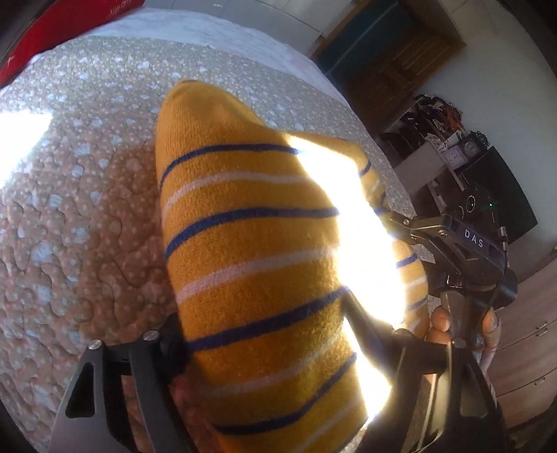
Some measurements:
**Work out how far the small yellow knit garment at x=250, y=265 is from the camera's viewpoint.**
3.2 inches.

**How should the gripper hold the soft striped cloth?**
Gently, without snagging or stretching it

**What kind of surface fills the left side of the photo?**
A speckled, pebble-patterned surface

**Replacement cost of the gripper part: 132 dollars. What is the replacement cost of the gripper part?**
132 dollars

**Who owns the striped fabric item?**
The photo doesn't show who owns it, so I can't tell.

